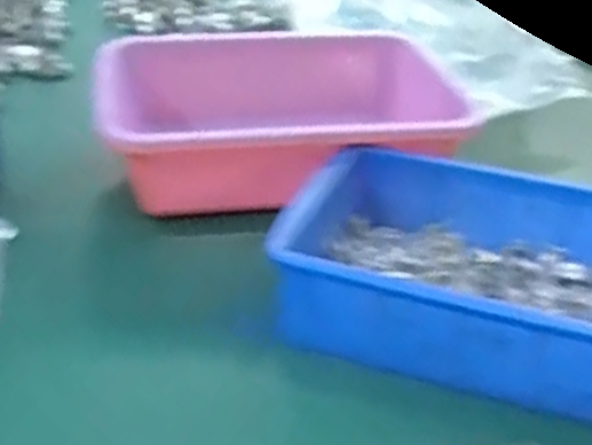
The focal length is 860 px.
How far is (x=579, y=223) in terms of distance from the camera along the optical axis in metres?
0.605

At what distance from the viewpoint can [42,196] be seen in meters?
0.705

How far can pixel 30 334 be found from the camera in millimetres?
546

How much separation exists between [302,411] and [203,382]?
6.7 cm

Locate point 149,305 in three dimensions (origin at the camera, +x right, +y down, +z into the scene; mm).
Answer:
(-104, 59, 605)

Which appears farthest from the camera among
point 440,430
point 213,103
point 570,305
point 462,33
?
point 462,33

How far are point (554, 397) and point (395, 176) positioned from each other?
0.208 meters

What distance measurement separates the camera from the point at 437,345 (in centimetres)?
50.1

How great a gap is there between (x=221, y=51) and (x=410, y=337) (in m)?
0.367

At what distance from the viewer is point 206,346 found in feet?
1.868

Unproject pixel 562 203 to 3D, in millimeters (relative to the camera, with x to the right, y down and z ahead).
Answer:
(187, -13, 605)

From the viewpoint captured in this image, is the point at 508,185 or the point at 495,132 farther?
the point at 495,132

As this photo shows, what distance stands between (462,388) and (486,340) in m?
0.036

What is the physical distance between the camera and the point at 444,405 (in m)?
0.518

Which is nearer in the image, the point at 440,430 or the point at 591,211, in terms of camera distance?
the point at 440,430

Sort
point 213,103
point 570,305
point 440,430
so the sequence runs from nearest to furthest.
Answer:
point 440,430
point 570,305
point 213,103

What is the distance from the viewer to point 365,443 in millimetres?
495

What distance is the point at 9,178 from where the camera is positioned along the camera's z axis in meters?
0.721

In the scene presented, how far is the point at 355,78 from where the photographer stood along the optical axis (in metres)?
0.826

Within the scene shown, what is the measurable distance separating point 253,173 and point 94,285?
15.3cm

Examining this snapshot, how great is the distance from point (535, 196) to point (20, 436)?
0.377m

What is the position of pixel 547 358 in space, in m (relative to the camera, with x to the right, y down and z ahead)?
(0.142, 0.076, 0.485)

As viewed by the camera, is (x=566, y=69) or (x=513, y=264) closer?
(x=513, y=264)
